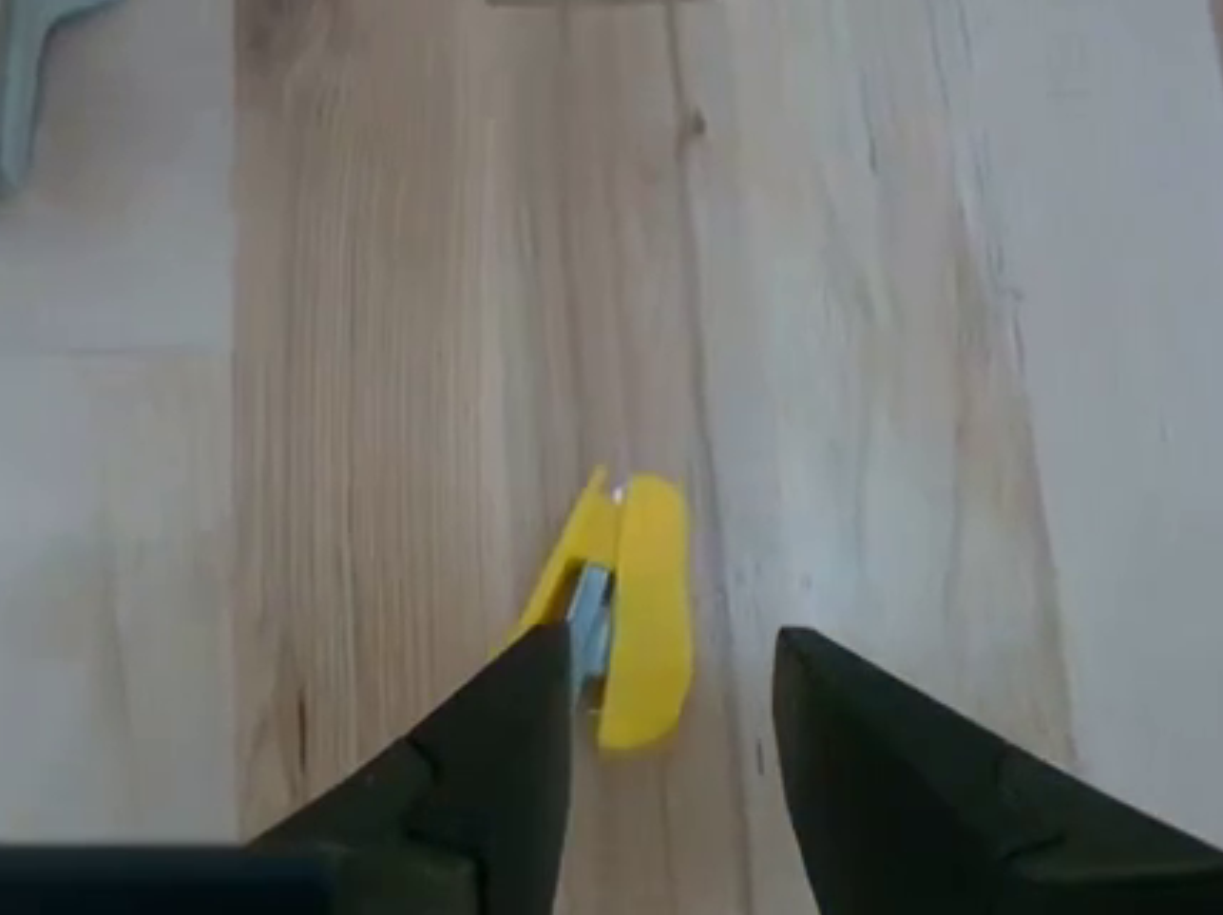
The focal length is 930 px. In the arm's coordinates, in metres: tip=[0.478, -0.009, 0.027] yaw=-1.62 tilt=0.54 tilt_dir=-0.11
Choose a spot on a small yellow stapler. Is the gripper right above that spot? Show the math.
Small yellow stapler: pixel (631, 614)
Going straight down, the gripper lands at: (656, 661)
Gap right in the image ≈ -0.004 m
Gap up in the image ≈ 0.007 m
Image right, in the arm's axes = (cos(yaw), sin(yaw)) = (cos(-1.62), sin(-1.62)) = (-0.049, -0.999)
Image up, in the arm's axes = (-sin(yaw), cos(yaw)) = (0.999, -0.049)
Move = gap right × image right + gap up × image up = -0.004 × (-0.049, -0.999) + 0.007 × (0.999, -0.049) = (0.007, 0.004) m
Goal = tip + move = (0.478, -0.009) + (0.007, 0.004) = (0.485, -0.005) m
Distance to move = √(0.007² + 0.004²) = 0.008 m
Lined up (within 0.02 m)? 0.008 < 0.02, so yes
